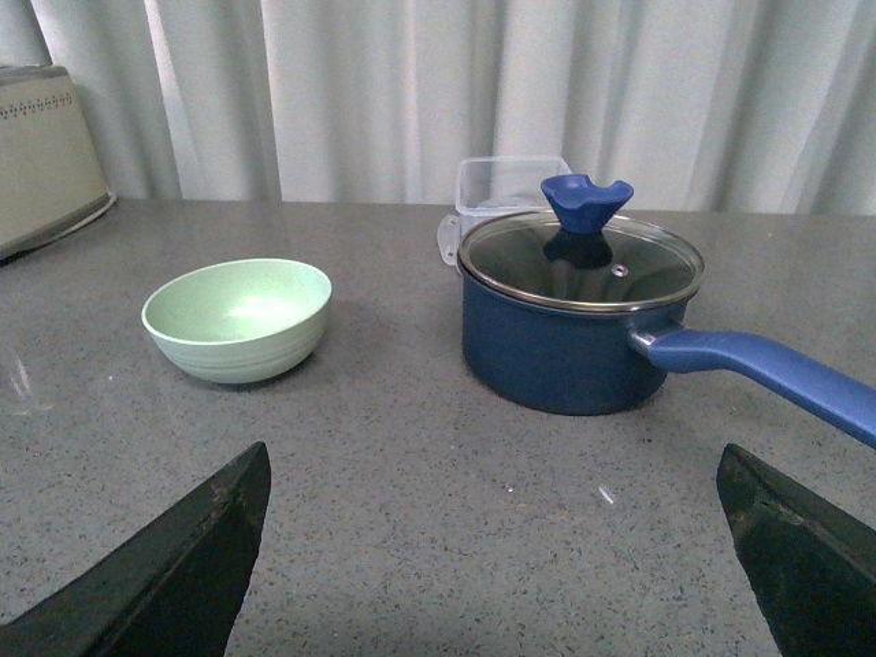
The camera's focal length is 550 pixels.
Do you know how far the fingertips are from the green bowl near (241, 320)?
~15.6 inches
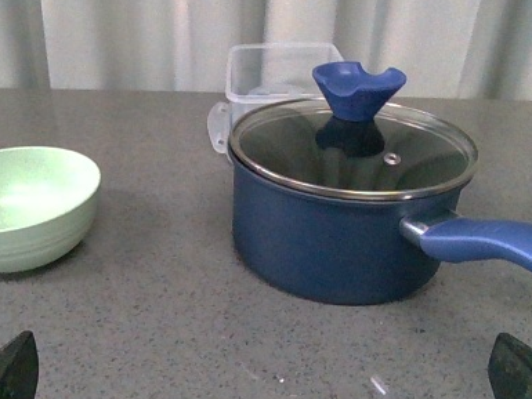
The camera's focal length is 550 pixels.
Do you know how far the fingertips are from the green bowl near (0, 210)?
~15.6 inches
